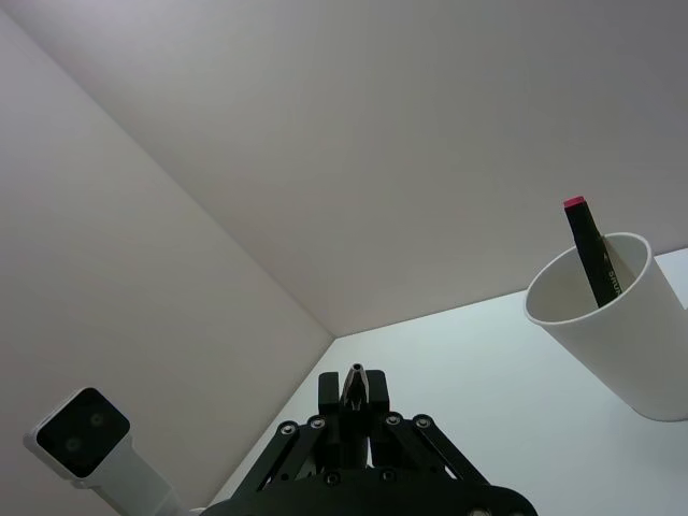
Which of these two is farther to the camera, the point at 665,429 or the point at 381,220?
the point at 381,220

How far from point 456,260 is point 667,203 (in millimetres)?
251

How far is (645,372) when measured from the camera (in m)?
0.27

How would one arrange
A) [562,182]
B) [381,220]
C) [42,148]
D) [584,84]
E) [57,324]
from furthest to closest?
[42,148], [57,324], [381,220], [562,182], [584,84]

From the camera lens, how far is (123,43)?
2.125 feet

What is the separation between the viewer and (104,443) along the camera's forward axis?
266 millimetres

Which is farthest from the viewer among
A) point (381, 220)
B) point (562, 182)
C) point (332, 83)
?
point (381, 220)

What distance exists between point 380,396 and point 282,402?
2.401 feet

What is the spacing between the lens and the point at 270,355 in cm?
85.4

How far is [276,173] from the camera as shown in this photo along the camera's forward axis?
66.6 centimetres

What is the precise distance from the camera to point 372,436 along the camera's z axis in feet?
0.49

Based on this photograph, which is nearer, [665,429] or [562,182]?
[665,429]

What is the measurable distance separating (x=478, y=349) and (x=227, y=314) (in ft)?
1.64

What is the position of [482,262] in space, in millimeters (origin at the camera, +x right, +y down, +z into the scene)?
(187, 6, 561)

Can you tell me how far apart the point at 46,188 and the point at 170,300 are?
0.28 m

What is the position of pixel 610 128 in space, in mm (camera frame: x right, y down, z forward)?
(233, -113, 364)

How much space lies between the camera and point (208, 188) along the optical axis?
0.83 meters

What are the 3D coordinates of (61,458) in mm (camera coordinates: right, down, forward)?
(-164, 117, 246)

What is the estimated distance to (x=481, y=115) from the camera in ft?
1.38

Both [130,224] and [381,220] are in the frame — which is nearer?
[381,220]

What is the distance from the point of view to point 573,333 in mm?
267

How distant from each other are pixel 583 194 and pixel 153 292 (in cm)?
69.3

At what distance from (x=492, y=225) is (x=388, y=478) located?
0.45m
